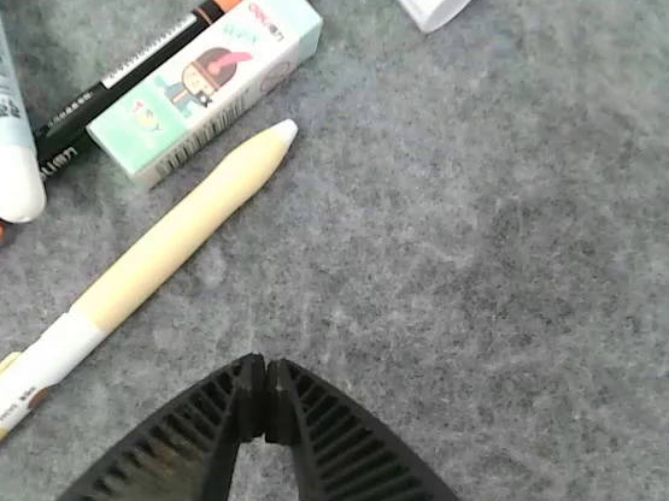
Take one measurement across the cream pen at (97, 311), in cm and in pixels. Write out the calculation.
True size ≈ 1.1 cm
Edge pixels: (81, 295), (114, 329)
Size in the image = sqrt((114 - 81)^2 + (329 - 295)^2) = 47 px
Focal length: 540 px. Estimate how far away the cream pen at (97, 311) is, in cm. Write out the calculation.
Distance from the camera = focal length * true size / size in the image = 540 * 1.1 / 47 = 12.6 cm
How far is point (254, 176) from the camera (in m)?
0.13
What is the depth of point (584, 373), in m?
0.14
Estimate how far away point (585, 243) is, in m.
0.14
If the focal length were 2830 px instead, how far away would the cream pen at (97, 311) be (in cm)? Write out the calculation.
Distance from the camera = focal length * true size / size in the image = 2830 * 1.1 / 47 = 66.2 cm
